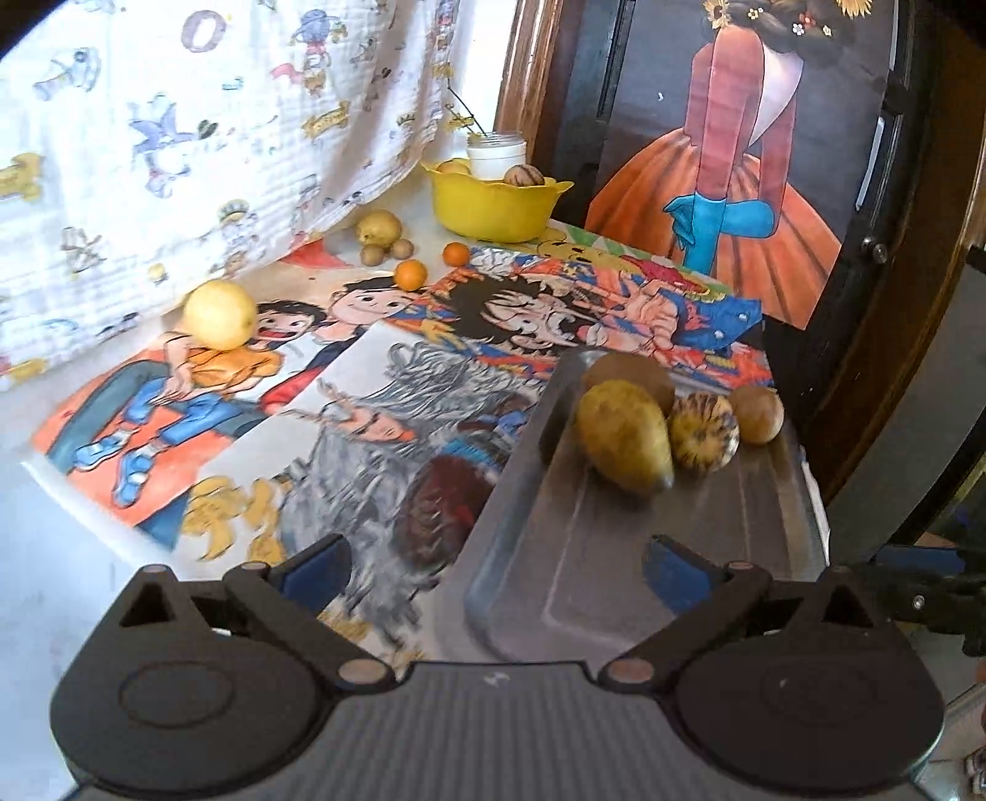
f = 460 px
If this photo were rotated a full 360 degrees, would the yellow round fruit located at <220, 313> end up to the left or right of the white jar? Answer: Left.
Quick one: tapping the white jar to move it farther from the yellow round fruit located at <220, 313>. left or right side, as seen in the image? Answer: Left.
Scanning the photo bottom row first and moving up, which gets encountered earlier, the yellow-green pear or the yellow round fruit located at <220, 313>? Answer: The yellow-green pear.
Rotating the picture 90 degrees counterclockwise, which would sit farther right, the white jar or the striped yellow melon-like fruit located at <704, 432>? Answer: The striped yellow melon-like fruit.
